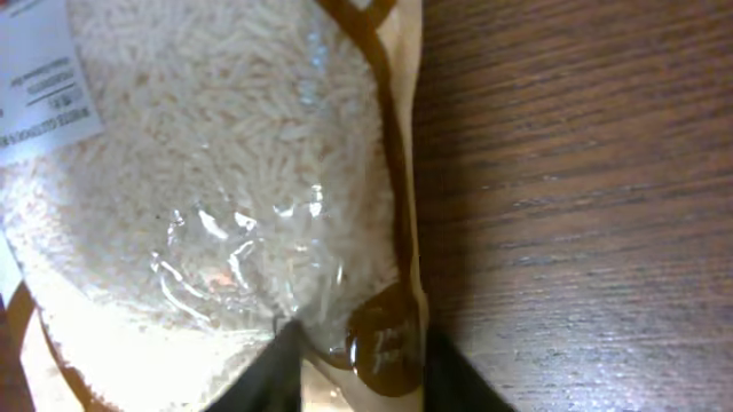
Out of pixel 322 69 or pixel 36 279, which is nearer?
pixel 322 69

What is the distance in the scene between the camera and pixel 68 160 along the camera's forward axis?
8.2cm

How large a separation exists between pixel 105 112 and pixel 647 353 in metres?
0.13

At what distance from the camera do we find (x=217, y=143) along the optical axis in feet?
0.25

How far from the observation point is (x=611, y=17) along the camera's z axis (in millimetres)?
78

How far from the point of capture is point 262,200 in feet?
0.25

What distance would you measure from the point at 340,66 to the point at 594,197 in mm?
64

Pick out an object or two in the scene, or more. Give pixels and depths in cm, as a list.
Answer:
- rice bag [206, 173]: 7.7 cm

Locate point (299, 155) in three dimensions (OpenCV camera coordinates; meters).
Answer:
(-0.012, -0.010, 0.072)

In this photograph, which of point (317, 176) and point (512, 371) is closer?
point (317, 176)

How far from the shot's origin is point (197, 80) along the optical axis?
7.3 cm

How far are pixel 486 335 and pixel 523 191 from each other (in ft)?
0.12

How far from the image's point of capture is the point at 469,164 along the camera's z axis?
89mm

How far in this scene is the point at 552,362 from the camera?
91 millimetres

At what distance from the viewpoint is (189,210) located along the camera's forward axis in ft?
0.26

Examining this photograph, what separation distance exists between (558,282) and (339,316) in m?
0.05

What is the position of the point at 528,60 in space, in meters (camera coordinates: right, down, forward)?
(0.037, -0.032, 0.083)
